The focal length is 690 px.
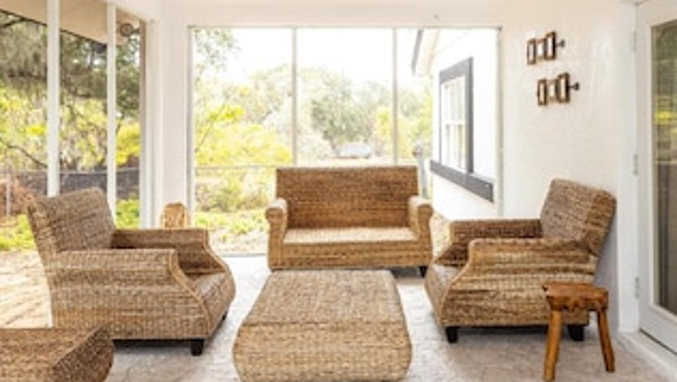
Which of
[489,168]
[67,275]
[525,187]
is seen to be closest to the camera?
[67,275]

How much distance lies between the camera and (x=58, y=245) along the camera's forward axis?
3.68 m

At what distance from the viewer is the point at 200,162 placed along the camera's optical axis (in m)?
6.74

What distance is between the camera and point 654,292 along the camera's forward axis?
3.84 metres

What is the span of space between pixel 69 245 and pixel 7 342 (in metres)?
0.87

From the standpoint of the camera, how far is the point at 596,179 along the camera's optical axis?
170 inches

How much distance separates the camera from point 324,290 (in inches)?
137

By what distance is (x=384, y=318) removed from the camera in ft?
9.73

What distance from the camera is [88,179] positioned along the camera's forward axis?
4728mm

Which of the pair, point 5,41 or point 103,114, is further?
point 103,114

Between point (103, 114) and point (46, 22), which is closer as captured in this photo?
point (46, 22)

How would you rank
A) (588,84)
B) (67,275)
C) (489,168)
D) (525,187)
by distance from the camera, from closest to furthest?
(67,275) < (588,84) < (525,187) < (489,168)

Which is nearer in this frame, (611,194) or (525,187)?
(611,194)

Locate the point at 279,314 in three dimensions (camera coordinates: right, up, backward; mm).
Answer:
(-258, -542, -3050)

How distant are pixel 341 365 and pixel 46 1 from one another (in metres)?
2.88

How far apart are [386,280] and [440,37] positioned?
20.1 ft

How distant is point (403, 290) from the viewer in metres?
5.40

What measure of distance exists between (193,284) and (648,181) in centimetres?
266

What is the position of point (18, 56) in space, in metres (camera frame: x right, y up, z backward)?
(-1.77, 0.74, -3.81)

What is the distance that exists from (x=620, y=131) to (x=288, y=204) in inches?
117

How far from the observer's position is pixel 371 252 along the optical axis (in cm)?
538

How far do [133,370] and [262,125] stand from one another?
3.62 metres

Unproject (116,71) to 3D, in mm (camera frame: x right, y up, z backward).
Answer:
(-1710, 921, -5317)
